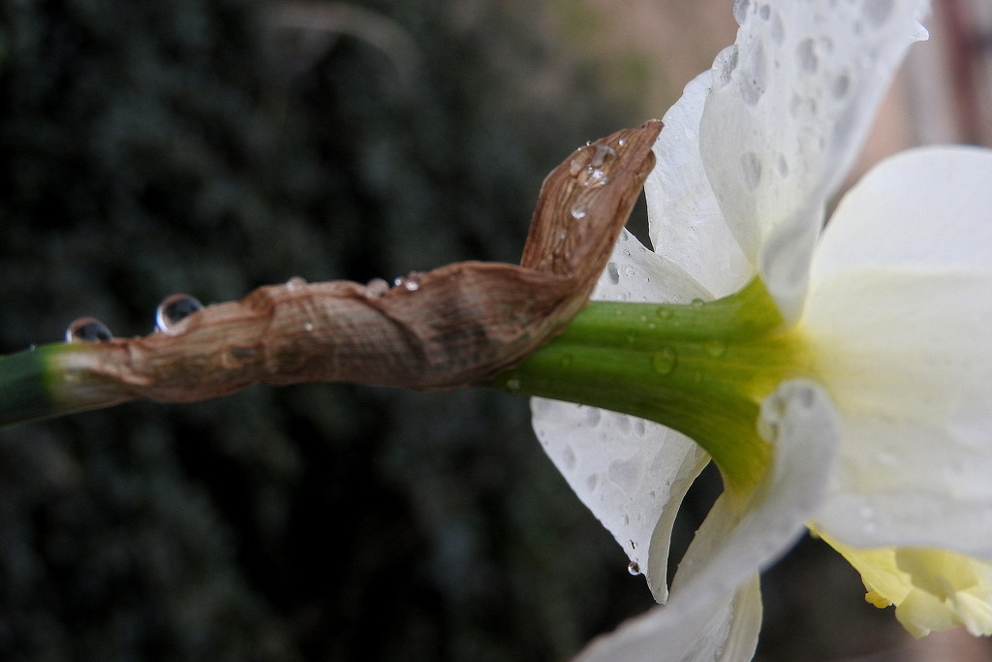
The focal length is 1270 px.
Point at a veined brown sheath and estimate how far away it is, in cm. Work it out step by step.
Pixel: (372, 314)
Opposite edges: (10, 418), (615, 239)
Apparent size = sqrt((615 - 10)^2 + (418 - 239)^2) = 631 px
True size: about 3.9 cm
Distance = focal length * true size / apparent size = 1270 * 3.9 / 631 = 7.8 cm
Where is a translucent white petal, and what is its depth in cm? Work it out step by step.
Pixel: (621, 442)
Opposite edges: (627, 234), (657, 600)
Apparent size = sqrt((657 - 627)^2 + (600 - 234)^2) = 367 px
True size: about 2.9 cm
Distance = focal length * true size / apparent size = 1270 * 2.9 / 367 = 10.0 cm
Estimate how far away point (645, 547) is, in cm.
10.1
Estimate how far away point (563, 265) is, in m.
0.081
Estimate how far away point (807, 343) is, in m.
0.087
